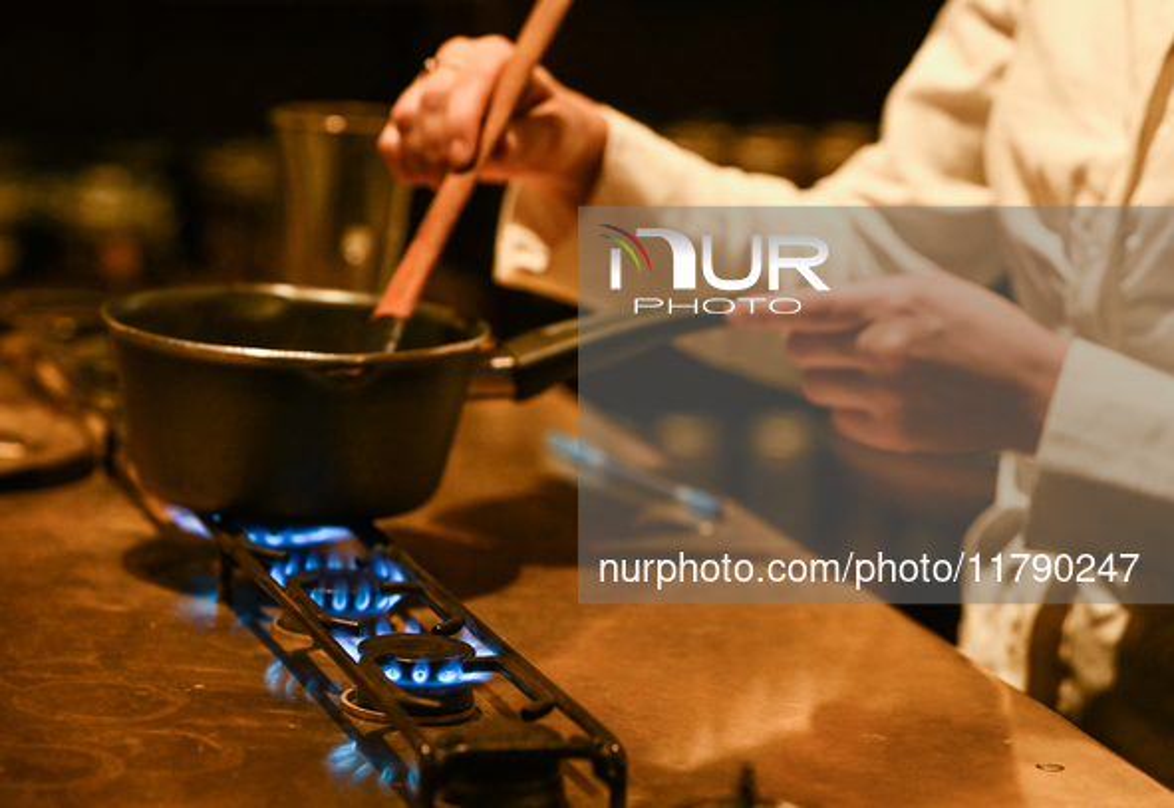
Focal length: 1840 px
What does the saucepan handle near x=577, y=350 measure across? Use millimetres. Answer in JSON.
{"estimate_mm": 28}
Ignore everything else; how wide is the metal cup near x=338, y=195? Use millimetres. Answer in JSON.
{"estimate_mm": 79}
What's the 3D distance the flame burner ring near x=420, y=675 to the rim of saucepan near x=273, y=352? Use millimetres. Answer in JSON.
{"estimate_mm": 161}
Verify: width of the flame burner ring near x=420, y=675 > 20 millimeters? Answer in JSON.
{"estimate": true}
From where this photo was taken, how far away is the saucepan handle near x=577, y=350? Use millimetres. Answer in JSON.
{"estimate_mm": 937}
